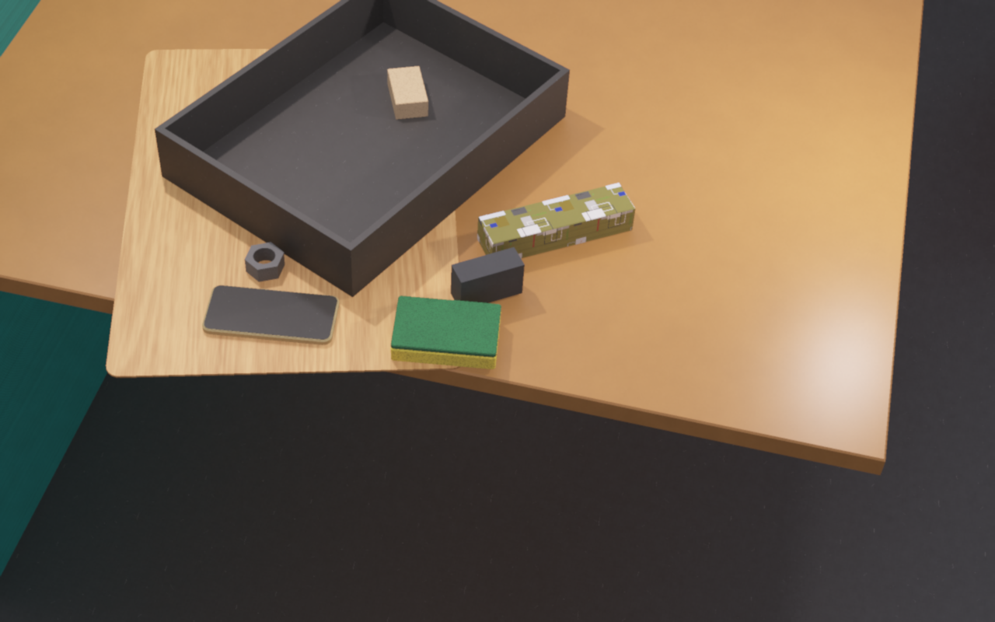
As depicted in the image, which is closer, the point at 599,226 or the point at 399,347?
the point at 399,347

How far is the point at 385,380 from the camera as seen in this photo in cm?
260.7

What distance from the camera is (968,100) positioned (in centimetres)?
315.6

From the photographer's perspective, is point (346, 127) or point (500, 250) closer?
point (500, 250)

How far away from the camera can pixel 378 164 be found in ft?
6.187

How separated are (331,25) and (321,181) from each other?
0.235 meters

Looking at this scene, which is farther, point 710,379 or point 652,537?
point 652,537

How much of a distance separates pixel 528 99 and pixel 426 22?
22.7 cm

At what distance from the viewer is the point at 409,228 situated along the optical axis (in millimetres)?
1773

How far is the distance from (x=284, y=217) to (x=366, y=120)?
253 mm

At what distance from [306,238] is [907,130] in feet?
2.562

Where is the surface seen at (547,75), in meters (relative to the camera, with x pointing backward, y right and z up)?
(-1.927, 0.061, 0.288)

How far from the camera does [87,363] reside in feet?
8.194

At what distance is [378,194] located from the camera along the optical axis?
72.87 inches

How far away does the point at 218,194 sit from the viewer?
1.800 metres

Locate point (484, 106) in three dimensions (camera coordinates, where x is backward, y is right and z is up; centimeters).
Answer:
(-196.5, -1.6, 25.6)

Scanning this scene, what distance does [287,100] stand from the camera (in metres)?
1.956
